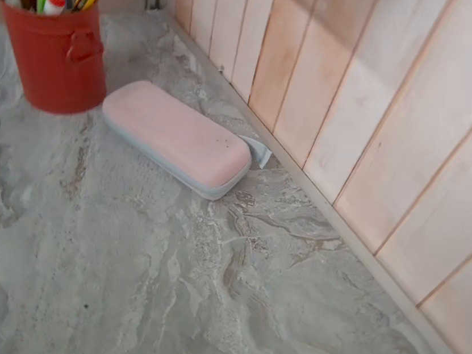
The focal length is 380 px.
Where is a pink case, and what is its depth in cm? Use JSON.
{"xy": [197, 150], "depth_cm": 40.5}
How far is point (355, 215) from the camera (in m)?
0.46
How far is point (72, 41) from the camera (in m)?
0.39
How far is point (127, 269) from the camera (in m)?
0.35
